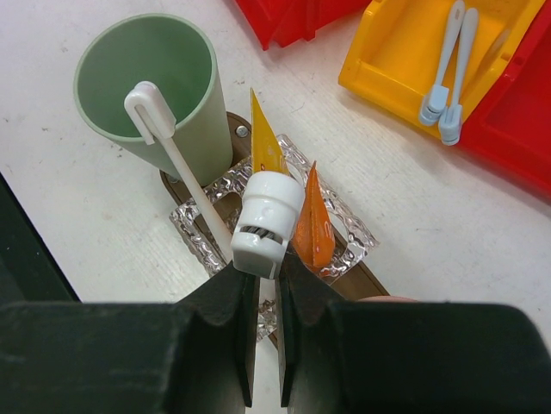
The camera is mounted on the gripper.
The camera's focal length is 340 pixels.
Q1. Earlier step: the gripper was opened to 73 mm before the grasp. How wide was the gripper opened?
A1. 73 mm

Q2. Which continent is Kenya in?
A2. Africa

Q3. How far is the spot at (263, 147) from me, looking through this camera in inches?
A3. 6.7 in

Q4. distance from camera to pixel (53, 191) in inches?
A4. 14.2 in

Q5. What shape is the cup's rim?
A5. The cup's rim is round.

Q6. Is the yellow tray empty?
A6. No, it holds two light blue-headed sticks.

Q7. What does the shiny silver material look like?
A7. It looks like crinkled metal foil.

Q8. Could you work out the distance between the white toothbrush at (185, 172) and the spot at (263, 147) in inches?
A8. 2.2 in

